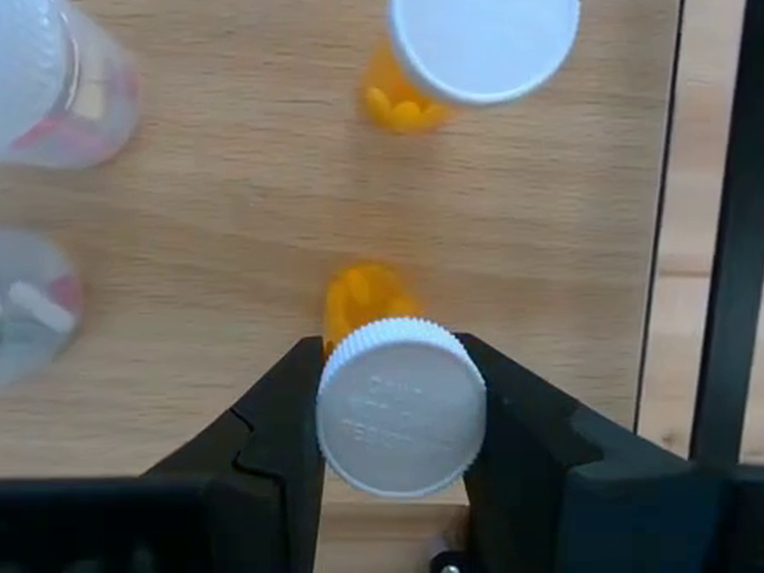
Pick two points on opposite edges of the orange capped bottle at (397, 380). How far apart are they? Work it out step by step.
Real size ≈ 2.3 cm
Edges: (322, 380), (483, 380)
Size in pixels = 483 - 322 = 161 px
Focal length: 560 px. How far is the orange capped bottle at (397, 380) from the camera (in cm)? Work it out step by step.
Depth = focal length × real size / size in pixels = 560 × 2.3 / 161 = 8.0 cm
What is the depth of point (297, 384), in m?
0.082
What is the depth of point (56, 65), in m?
0.085
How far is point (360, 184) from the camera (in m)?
0.139
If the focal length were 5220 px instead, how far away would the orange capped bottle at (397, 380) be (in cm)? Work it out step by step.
Depth = focal length × real size / size in pixels = 5220 × 2.3 / 161 = 74.6 cm
